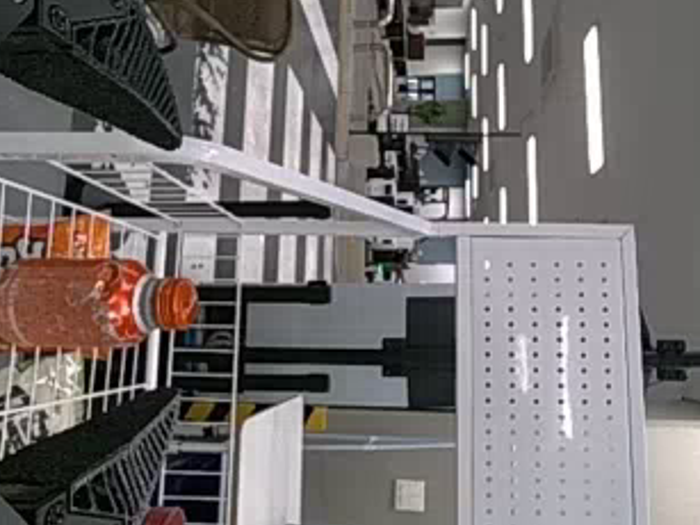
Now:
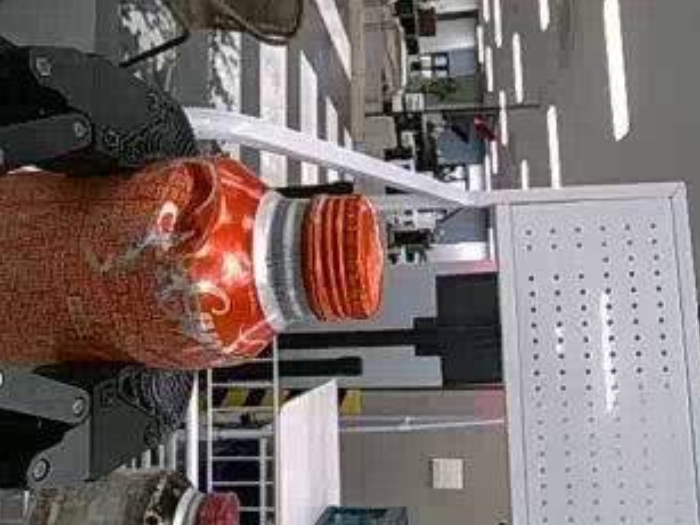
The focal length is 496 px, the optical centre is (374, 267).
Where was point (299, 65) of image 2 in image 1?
[286, 81]
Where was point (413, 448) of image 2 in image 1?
[377, 468]
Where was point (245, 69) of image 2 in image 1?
[231, 82]
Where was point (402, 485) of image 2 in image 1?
[364, 505]
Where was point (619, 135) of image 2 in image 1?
[593, 169]
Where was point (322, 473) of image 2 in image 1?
[283, 491]
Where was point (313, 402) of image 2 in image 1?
[277, 419]
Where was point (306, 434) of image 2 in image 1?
[268, 451]
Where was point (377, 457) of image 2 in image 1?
[340, 476]
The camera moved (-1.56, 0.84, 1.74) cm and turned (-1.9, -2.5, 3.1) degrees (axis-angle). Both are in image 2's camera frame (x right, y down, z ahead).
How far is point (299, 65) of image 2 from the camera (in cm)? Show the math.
Match in image 1: (286, 81)
Lens distortion: small
Corrected for the turn = (286, 81) rotated by (1.9, 2.5, -3.1) degrees = (297, 68)
Shift in y = 68 − 65 = 3 px, too small to triangulate
Estimated depth ≈ 407.8 cm
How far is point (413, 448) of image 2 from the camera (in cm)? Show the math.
Match in image 1: (377, 468)
Lens distortion: small
Corrected for the turn = (377, 468) rotated by (1.9, 2.5, -3.1) degrees = (409, 448)
Shift in x = 409 − 413 = -4 px, too small to triangulate
Estimated depth ≈ 209.4 cm
